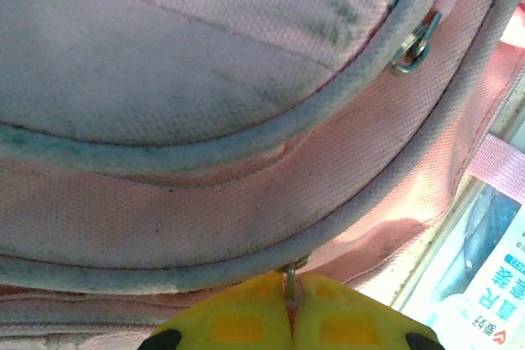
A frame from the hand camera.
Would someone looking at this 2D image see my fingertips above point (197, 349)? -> Yes.
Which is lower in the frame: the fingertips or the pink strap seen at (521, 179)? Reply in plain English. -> In the frame, the fingertips appear lower than the pink strap seen at (521, 179).
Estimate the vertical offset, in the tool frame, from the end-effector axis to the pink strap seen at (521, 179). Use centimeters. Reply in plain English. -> The up/down move of the end effector in its own frame that lines it up with the pink strap seen at (521, 179) is 3.0 centimeters down.
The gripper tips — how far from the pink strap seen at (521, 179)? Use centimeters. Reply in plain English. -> The fingertips are 18.5 centimeters from the pink strap seen at (521, 179).
